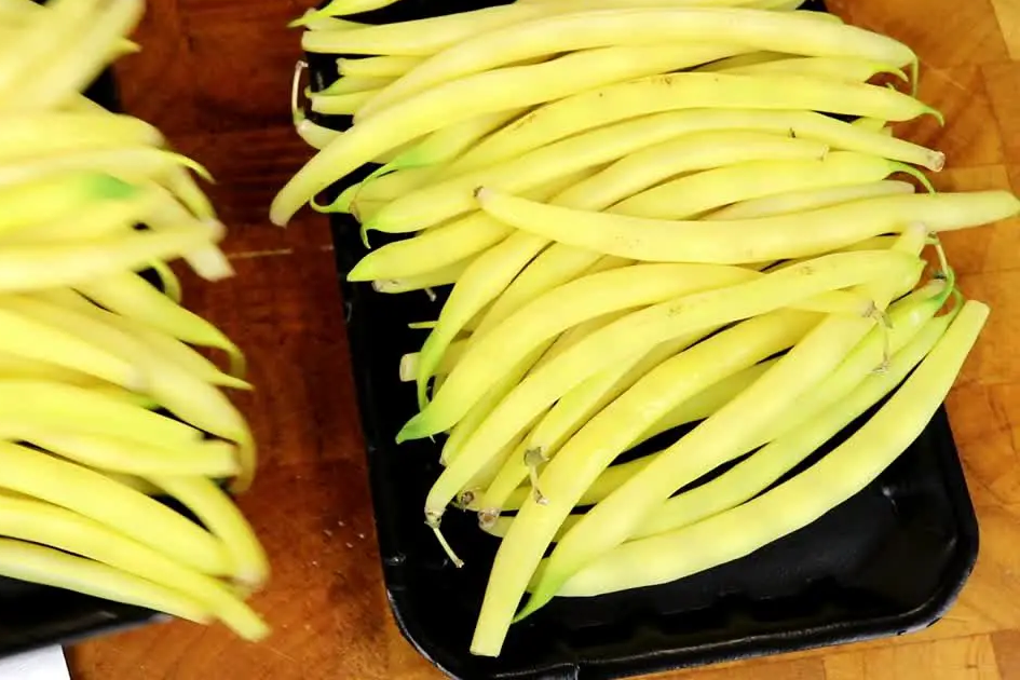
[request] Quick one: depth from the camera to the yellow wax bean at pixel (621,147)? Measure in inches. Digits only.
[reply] 13.5
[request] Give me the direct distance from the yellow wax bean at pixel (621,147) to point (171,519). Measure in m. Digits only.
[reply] 0.129
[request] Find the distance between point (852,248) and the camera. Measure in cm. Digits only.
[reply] 34.8
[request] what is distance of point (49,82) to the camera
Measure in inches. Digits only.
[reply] 12.8
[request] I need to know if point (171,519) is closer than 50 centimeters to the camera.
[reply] yes
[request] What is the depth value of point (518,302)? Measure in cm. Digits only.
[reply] 34.3
